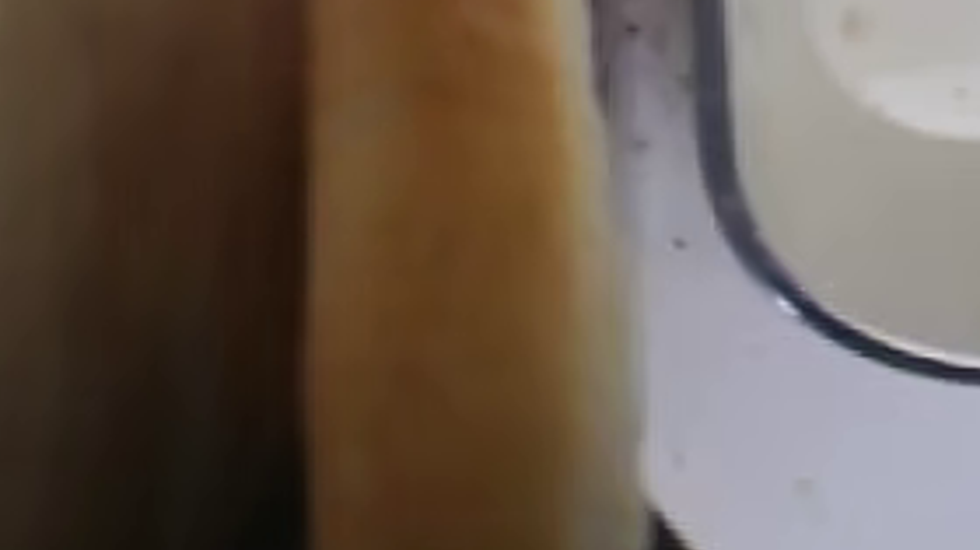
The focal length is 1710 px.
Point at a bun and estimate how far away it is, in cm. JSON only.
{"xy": [477, 509], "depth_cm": 7.6}
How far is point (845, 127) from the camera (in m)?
0.165
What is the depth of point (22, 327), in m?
0.094
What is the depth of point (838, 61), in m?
0.164
